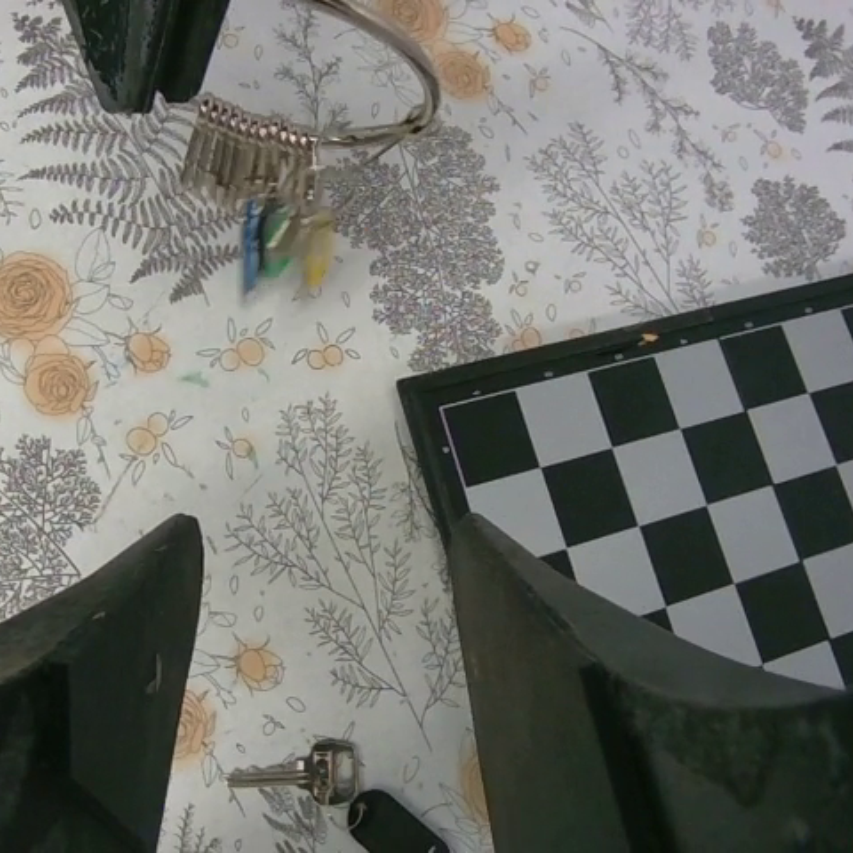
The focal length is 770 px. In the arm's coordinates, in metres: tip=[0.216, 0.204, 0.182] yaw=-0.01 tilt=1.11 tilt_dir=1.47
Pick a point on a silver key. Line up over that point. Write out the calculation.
Silver key: pixel (324, 772)
Going straight down, the gripper lands at: (258, 573)
Gap right in the picture ≈ 0.028 m
Gap up in the picture ≈ -0.079 m
Picture right, in the arm's axes = (cos(yaw), sin(yaw)) = (cos(-0.01), sin(-0.01)) = (1.000, -0.010)
Picture up, in the arm's axes = (-sin(yaw), cos(yaw)) = (0.010, 1.000)
Move = gap right × picture right + gap up × picture up = 0.028 × (1.000, -0.010) + (-0.079) × (0.010, 1.000) = (0.027, -0.079) m
New position = tip + move = (0.216, 0.204) + (0.027, -0.079) = (0.243, 0.125) m
Distance to move = √(0.027² + (-0.079)²) = 0.083 m
Lined up already (within 0.02 m)? 0.083 ≥ 0.02, so no
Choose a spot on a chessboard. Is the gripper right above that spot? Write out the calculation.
Chessboard: pixel (763, 461)
Going straight down, the gripper lands at: (258, 573)
Gap right in the picture ≈ 0.228 m
Gap up in the picture ≈ 0.049 m
Picture right, in the arm's axes = (cos(yaw), sin(yaw)) = (cos(-0.01), sin(-0.01)) = (1.000, -0.010)
Picture up, in the arm's axes = (-sin(yaw), cos(yaw)) = (0.010, 1.000)
Move = gap right × picture right + gap up × picture up = 0.228 × (1.000, -0.010) + 0.049 × (0.010, 1.000) = (0.228, 0.047) m
New position = tip + move = (0.216, 0.204) + (0.228, 0.047) = (0.444, 0.251) m
Distance to move = √(0.228² + 0.047²) = 0.233 m
Lined up (within 0.02 m)? 0.233 ≥ 0.02, so no
